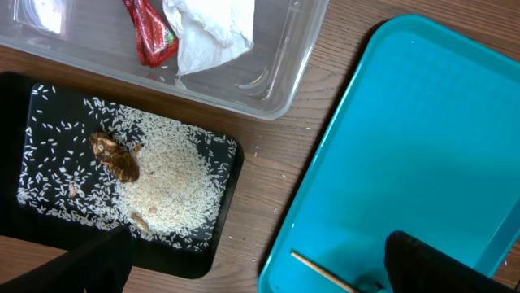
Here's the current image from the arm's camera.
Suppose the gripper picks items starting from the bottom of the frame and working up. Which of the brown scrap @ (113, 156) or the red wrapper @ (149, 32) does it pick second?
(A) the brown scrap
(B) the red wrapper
B
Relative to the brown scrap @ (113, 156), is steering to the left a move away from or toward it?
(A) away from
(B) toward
B
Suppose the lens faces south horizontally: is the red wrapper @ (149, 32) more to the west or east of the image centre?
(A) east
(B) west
A
